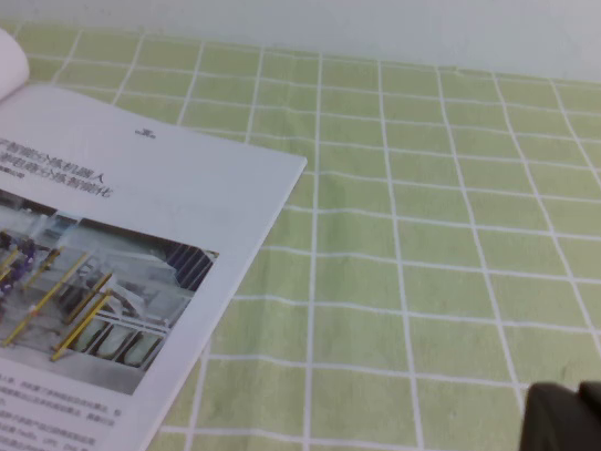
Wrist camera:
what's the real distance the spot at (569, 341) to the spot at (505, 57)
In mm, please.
about 316 millimeters
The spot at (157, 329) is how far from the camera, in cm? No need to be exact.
about 32 centimeters
